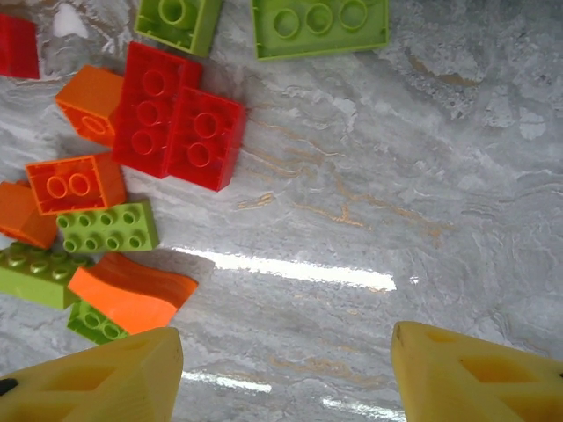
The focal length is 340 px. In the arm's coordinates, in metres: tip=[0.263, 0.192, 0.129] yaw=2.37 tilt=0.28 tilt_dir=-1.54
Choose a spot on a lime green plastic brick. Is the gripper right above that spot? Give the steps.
Lime green plastic brick: pixel (292, 28)
Spot straight below the gripper: (324, 224)
Offset right in the picture ≈ -0.015 m
Offset up in the picture ≈ 0.104 m
Picture right, in the arm's axes = (cos(yaw), sin(yaw)) = (cos(2.37), sin(2.37)) = (-0.717, 0.697)
Picture up, in the arm's axes = (-sin(yaw), cos(yaw)) = (-0.697, -0.717)
Move = offset right × picture right + offset up × picture up = -0.015 × (-0.717, 0.697) + 0.104 × (-0.697, -0.717) = (-0.062, -0.085) m
Goal = tip + move = (0.263, 0.192) + (-0.062, -0.085) = (0.201, 0.107) m
Length of the move = √((-0.062)² + (-0.085)²) = 0.105 m
Lined up (within 0.02 m)? 0.105 ≥ 0.02, so no
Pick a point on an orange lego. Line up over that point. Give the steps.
Orange lego: pixel (139, 296)
Spot straight below the gripper: (324, 224)
Offset right in the picture ≈ -0.106 m
Offset up in the picture ≈ -0.039 m
Picture right, in the arm's axes = (cos(yaw), sin(yaw)) = (cos(2.37), sin(2.37)) = (-0.717, 0.697)
Picture up, in the arm's axes = (-sin(yaw), cos(yaw)) = (-0.697, -0.717)
Move = offset right × picture right + offset up × picture up = -0.106 × (-0.717, 0.697) + (-0.039) × (-0.697, -0.717) = (0.103, -0.046) m
Goal = tip + move = (0.263, 0.192) + (0.103, -0.046) = (0.366, 0.146) m
Length of the move = √(0.103² + (-0.046)²) = 0.113 m
Lined up already (within 0.02 m)? 0.113 ≥ 0.02, so no
